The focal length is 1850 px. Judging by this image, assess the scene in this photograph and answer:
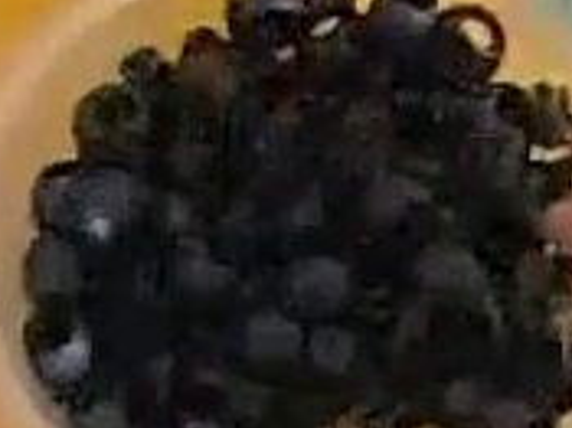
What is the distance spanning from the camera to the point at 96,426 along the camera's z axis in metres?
0.372

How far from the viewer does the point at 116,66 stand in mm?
394

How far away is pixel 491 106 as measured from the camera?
394 mm

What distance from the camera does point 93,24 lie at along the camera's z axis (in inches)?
15.49

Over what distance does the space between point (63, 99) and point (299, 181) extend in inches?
2.04

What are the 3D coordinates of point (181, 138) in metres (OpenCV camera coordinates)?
(-0.021, -0.015, 0.381)

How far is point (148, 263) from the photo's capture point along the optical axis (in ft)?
1.237

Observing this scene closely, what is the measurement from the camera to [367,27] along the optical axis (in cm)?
39.3

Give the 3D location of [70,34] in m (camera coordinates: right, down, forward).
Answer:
(-0.045, -0.038, 0.391)

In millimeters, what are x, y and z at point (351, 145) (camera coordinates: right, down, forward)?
(14, -14, 390)

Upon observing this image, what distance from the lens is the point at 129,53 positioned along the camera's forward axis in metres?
0.395

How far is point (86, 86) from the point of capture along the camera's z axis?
39.1cm

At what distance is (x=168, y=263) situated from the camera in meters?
0.379
